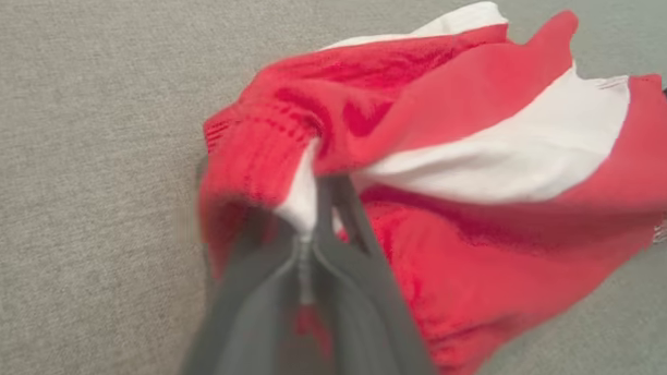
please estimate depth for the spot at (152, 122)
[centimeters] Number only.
21.1
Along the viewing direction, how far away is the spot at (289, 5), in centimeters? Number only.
29.0
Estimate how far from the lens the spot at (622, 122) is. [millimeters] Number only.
239
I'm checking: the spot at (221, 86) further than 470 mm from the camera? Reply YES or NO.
NO
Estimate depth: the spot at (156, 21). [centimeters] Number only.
24.9
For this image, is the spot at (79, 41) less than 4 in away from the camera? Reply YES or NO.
NO
